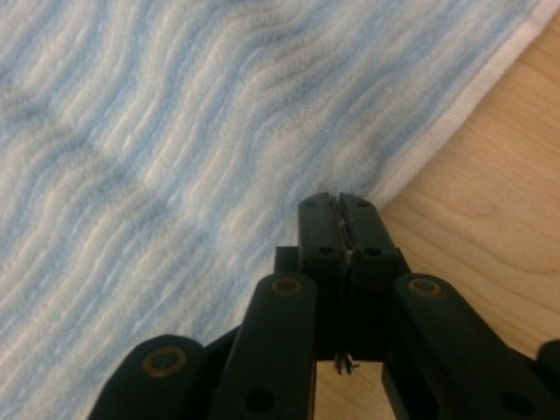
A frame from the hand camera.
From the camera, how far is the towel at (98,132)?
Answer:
About 141 mm.
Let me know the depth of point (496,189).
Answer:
About 135 mm.
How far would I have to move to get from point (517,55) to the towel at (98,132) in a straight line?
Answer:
About 155 mm.
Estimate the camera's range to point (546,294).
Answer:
About 133 mm.
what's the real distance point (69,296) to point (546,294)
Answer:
About 173 mm.
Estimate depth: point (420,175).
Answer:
About 136 mm.
